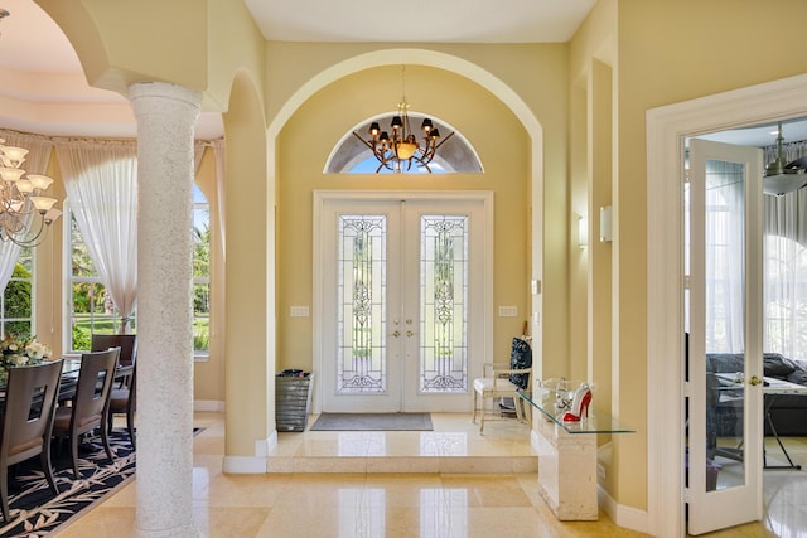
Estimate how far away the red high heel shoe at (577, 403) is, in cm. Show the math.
Opposite edges: (588, 384), (568, 423)
True span across the view ≈ 27.3 cm
Span in the image = √((588 - 568)² + (423 - 384)²) = 44 px
Focal length ≈ 550 px
Distance = focal length · true span / span in the image = 550 · 27.3 / 44 = 341.2 cm
